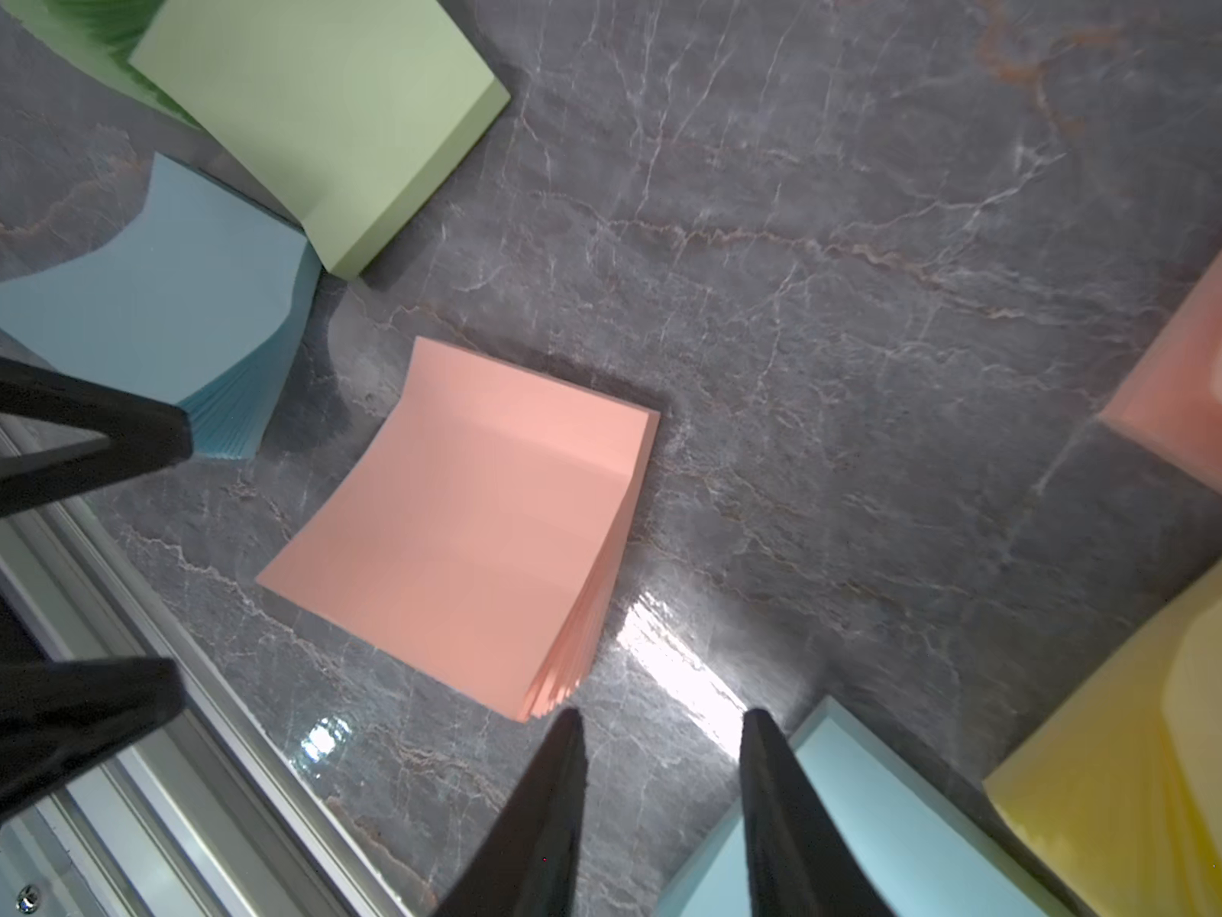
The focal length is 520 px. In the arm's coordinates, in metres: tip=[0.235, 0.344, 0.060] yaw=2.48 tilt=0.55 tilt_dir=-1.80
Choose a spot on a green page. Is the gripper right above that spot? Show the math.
Green page: pixel (347, 97)
Where the gripper would land: (708, 644)
Offset right in the picture ≈ -0.107 m
Offset up in the picture ≈ 0.150 m
Picture right, in the arm's axes = (cos(yaw), sin(yaw)) = (cos(2.48), sin(2.48)) = (-0.789, 0.614)
Picture up, in the arm's axes = (-sin(yaw), cos(yaw)) = (-0.614, -0.789)
Move = offset right × picture right + offset up × picture up = -0.107 × (-0.789, 0.614) + 0.150 × (-0.614, -0.789) = (-0.008, -0.184) m
Goal = tip + move = (0.235, 0.344) + (-0.008, -0.184) = (0.227, 0.160) m
Length of the move = √((-0.008)² + (-0.184)²) = 0.184 m
Lined up (within 0.02 m)? 0.184 ≥ 0.02, so no
